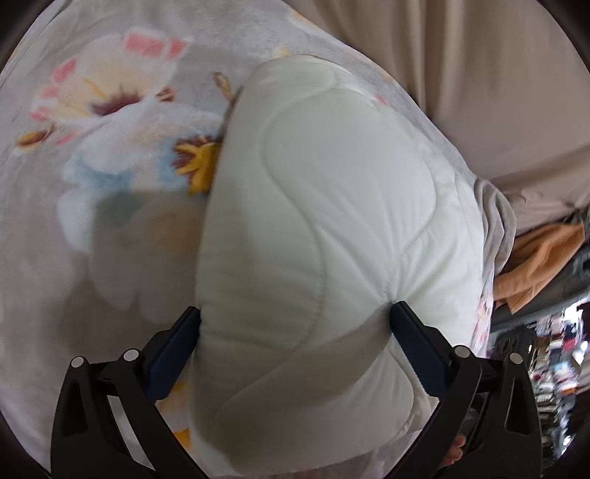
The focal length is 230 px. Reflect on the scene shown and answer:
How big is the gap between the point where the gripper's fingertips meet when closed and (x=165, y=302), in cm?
8.7

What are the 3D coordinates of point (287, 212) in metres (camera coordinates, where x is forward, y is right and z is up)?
(0.100, -0.003, 0.013)

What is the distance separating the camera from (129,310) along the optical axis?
117mm

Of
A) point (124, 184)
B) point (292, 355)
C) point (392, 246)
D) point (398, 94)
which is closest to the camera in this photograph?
point (292, 355)

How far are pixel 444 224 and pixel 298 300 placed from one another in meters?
0.105

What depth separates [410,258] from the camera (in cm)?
10.9

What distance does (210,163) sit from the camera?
173 millimetres

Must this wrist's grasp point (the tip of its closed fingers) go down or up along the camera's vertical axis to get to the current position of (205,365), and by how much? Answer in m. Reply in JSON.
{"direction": "down", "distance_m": 0.024}

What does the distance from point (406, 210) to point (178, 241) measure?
15.0cm

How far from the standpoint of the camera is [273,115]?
117 millimetres

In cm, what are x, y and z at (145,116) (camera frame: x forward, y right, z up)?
(14.6, -12.9, 10.9)

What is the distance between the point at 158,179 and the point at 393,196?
162mm

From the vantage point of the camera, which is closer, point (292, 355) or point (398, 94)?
point (292, 355)

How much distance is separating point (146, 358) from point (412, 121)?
468 millimetres

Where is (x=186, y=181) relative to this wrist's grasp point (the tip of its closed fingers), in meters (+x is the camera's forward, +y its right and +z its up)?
(0.029, -0.083, 0.082)

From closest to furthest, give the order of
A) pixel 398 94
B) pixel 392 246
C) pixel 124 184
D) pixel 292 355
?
pixel 292 355
pixel 392 246
pixel 124 184
pixel 398 94

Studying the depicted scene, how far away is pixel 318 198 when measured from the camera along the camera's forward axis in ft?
0.335

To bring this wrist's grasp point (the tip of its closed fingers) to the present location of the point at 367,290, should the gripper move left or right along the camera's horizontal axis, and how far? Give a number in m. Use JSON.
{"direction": "right", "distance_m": 0.034}

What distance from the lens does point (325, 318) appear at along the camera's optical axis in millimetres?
92

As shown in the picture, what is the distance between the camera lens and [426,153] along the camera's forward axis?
0.463 feet

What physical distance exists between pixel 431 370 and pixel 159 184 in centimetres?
19.7

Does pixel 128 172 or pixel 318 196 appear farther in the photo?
pixel 128 172

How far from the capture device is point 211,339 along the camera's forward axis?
92 mm

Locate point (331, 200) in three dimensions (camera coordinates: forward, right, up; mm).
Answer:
(103, 18, 19)

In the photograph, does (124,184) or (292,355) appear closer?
(292,355)

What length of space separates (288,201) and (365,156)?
0.052m

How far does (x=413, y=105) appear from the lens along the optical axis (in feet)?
1.204
